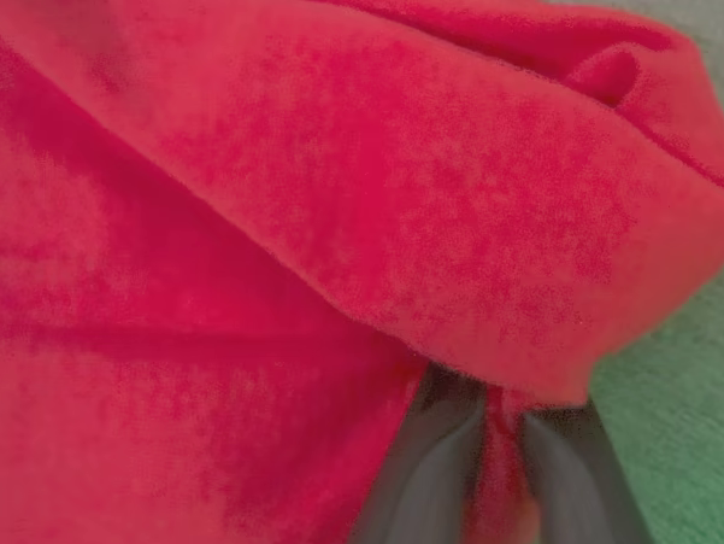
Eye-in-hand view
Tell me the distance from the viewpoint to pixel x=669, y=5.
a: 23.5 centimetres
b: 4.8 centimetres
c: 8.1 centimetres
d: 13.8 centimetres
Answer:
c
Could you estimate how far pixel x=618, y=374 is from the camera?
a: 8.6 centimetres
b: 4.2 centimetres
c: 17.7 centimetres
Answer:
a
What depth would a depth sensor at the camera report for pixel x=695, y=410?
a: 8.1 centimetres
b: 16.9 centimetres
Answer:
a
What's the distance from my viewpoint to pixel x=645, y=432?
a: 8.5 centimetres
b: 18.3 centimetres
Answer:
a
Estimate the distance that separates pixel x=682, y=379 and pixel x=645, y=432. I need it in centimeters.
Answer:
1.0 centimetres
From the camera, how far is pixel x=643, y=455?
a: 4.7 centimetres
b: 8.5 centimetres
Answer:
b
What is the distance between the camera and pixel x=623, y=29?
a: 7.8 centimetres
b: 4.2 centimetres
c: 14.5 centimetres
d: 27.0 centimetres
Answer:
a
Tell me the distance from the camera to pixel x=682, y=379.
a: 8.2 centimetres
b: 4.5 centimetres
Answer:
a
